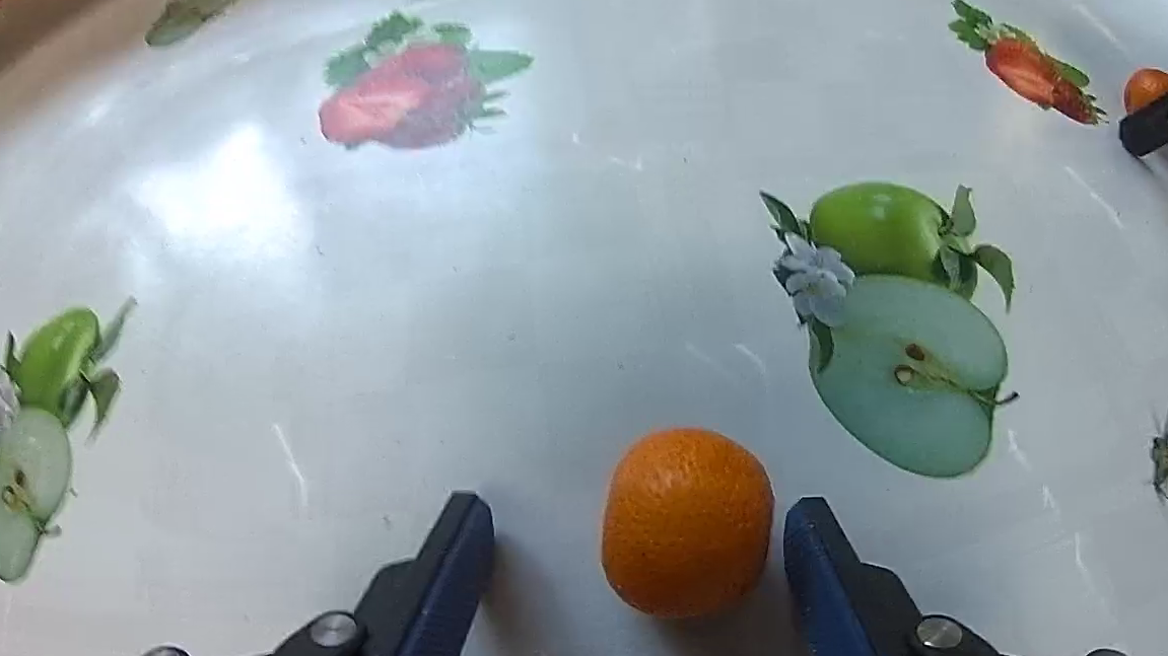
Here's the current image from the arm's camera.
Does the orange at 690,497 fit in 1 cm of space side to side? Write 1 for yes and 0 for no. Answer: 0
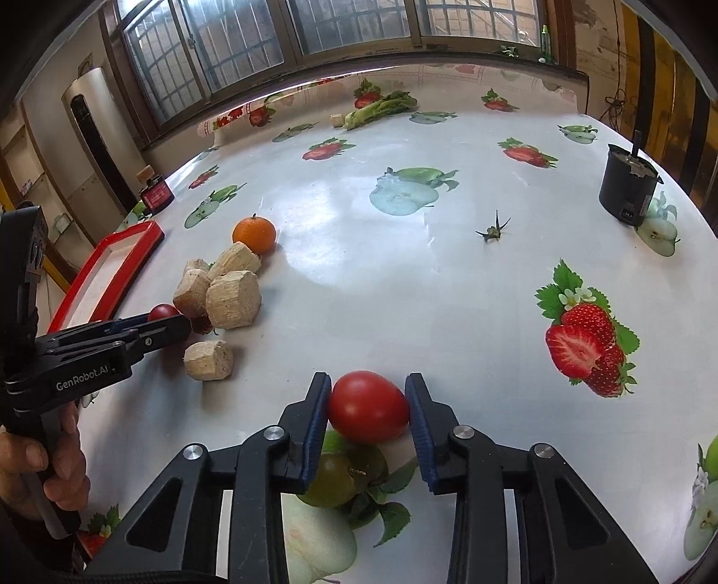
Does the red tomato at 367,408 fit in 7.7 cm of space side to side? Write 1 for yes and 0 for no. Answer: 1
